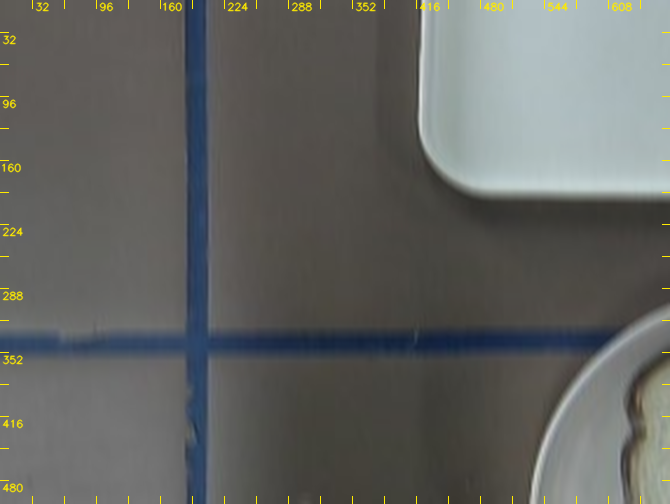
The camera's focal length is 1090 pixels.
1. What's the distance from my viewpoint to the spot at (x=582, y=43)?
About 20.3 in
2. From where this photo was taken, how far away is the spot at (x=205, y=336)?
About 19.6 in
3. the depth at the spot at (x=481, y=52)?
About 20.1 in
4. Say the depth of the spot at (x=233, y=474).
About 19.6 in
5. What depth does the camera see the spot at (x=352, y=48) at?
About 19.9 in
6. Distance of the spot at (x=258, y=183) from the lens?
About 19.7 in
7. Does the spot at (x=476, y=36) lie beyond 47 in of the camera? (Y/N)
N
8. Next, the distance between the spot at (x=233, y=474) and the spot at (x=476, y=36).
About 9.0 in
